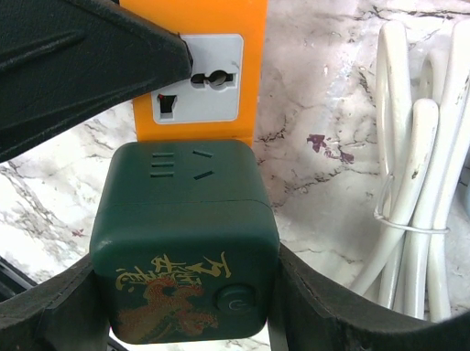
Compared with the dark green cube plug, does the orange socket block at [186, 8] have more room between it and the photo's bottom edge?
yes
Reading the image line by line, starting at the top like a page of text, which of the orange socket block at [186, 8] or the dark green cube plug comes earlier?
the orange socket block
